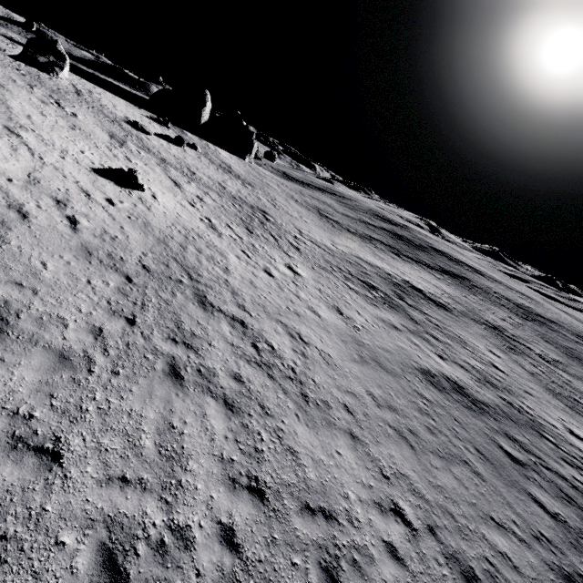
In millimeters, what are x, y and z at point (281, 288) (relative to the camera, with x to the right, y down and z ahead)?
(-599, -182, 16656)

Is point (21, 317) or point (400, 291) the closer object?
point (21, 317)

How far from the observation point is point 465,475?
409 inches

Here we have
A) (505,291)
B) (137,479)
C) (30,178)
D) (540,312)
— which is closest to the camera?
(137,479)

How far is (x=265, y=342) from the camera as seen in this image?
11445 mm

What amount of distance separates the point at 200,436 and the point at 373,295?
772 inches

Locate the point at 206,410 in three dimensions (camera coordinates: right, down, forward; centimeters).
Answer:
(-224, 312, 766)

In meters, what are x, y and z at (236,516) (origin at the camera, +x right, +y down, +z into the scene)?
(-1.13, 4.62, 6.00)

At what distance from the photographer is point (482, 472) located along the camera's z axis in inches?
432

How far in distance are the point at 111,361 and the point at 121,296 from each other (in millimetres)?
2761

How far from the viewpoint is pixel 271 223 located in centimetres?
2908

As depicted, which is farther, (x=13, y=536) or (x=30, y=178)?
(x=30, y=178)

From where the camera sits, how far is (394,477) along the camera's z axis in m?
8.87

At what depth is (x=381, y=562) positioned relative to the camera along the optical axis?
6.60 meters

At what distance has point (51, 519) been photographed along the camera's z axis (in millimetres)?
4621

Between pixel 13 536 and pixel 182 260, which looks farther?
pixel 182 260

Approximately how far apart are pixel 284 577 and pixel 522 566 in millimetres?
7542

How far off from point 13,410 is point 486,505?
43.7 feet

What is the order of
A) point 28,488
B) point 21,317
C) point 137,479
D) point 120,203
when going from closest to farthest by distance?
point 28,488 < point 137,479 < point 21,317 < point 120,203

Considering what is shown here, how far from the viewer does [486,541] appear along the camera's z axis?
8406 millimetres

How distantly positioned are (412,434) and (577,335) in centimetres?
5039

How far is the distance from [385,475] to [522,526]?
17.1ft

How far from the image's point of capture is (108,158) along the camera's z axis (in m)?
19.0
